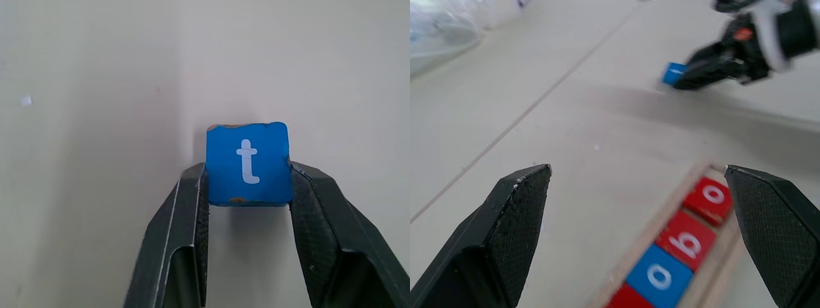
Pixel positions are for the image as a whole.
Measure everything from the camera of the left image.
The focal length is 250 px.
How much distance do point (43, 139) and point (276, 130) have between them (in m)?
0.11

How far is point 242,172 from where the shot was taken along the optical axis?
0.10m

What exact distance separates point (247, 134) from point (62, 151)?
0.08 meters

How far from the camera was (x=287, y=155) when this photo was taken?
98mm

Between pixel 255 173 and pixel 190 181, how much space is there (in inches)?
1.15

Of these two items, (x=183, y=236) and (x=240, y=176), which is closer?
(x=183, y=236)

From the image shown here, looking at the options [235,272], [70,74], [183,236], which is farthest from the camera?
[70,74]

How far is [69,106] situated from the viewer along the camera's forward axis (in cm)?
12.4

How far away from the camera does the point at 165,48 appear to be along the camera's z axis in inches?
5.31

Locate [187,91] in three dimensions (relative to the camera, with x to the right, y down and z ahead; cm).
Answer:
(-0.7, -3.1, 12.7)

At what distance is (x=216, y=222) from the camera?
10.1 cm

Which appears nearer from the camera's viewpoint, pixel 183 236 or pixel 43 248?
pixel 183 236

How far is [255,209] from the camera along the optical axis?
0.342ft

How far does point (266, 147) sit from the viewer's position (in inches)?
3.94

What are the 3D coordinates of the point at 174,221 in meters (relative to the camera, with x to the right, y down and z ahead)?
(-0.007, 0.018, 0.066)

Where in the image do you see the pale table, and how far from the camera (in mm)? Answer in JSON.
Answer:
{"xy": [97, 128], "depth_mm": 120}

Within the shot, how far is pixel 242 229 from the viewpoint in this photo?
0.10 meters
